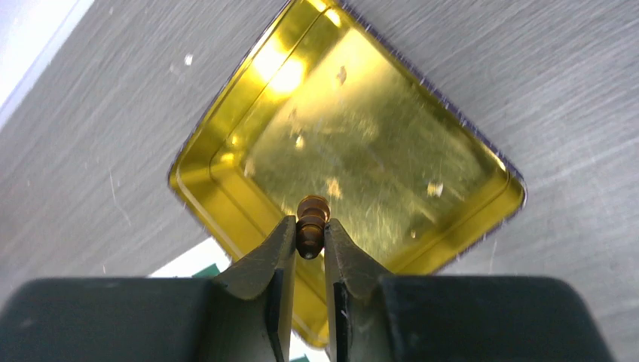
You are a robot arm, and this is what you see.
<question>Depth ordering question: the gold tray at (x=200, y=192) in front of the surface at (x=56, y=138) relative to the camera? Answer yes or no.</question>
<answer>yes</answer>
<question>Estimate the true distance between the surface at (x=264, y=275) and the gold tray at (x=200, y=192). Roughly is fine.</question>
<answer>18 centimeters</answer>
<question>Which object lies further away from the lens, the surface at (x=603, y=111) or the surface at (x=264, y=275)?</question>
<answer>the surface at (x=603, y=111)</answer>
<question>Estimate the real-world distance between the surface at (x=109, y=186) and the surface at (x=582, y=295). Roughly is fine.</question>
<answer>41 centimeters</answer>
